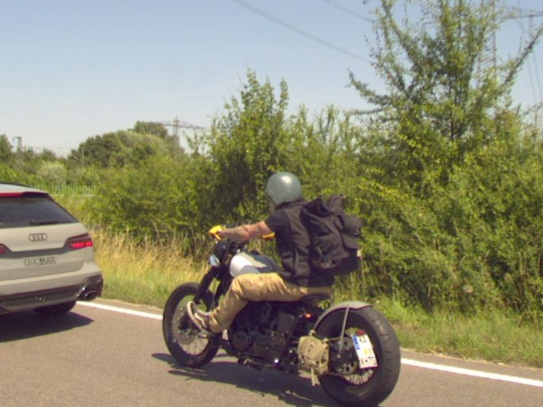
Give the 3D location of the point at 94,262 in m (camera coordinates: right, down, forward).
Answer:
(-1.80, 0.58, 7.50)

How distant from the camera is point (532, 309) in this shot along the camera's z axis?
8254 mm

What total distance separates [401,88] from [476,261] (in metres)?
2.97

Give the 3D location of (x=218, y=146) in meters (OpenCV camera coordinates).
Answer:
(-1.43, -1.51, 19.91)

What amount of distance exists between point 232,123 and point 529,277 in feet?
41.2

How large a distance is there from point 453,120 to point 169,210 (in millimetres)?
12471

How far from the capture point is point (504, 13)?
9.21 m

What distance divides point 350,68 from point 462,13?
1788 mm

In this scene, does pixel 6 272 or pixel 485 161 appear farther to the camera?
pixel 485 161

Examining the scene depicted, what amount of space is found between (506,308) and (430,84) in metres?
3.16

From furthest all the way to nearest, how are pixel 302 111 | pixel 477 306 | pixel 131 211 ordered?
pixel 131 211, pixel 302 111, pixel 477 306

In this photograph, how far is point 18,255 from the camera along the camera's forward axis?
6.85 metres

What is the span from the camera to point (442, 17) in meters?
10.0

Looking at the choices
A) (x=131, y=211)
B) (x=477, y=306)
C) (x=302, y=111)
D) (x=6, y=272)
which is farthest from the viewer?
(x=131, y=211)

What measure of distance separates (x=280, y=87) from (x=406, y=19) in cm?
1006

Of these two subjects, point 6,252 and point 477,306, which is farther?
point 477,306

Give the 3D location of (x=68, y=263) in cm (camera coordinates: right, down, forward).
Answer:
(-198, 56, 716)

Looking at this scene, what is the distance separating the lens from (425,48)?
10215 mm

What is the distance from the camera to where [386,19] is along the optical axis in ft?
35.0

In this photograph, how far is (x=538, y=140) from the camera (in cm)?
892

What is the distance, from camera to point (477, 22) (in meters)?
9.57

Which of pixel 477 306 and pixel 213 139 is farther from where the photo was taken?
pixel 213 139

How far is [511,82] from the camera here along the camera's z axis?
10.0 metres
